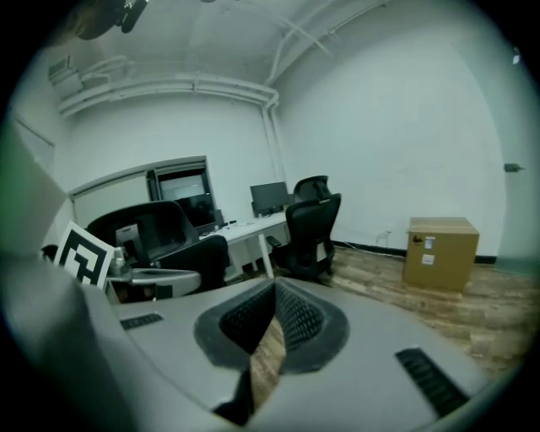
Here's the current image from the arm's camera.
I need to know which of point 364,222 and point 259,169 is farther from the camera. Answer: Point 259,169.
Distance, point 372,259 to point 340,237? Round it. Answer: Approx. 0.6 meters.
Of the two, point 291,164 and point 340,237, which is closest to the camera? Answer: Point 340,237.
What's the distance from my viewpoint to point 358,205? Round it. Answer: Approx. 1.6 meters.
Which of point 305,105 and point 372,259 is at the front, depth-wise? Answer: Point 372,259.
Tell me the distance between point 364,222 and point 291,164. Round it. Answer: Approx. 1.6 meters.
